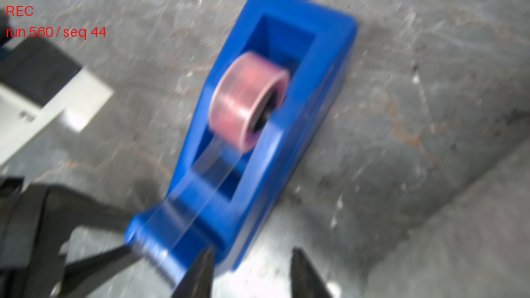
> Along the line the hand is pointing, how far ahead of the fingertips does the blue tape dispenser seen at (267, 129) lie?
27 mm
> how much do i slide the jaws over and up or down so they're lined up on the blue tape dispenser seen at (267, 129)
5 mm right; 46 mm up
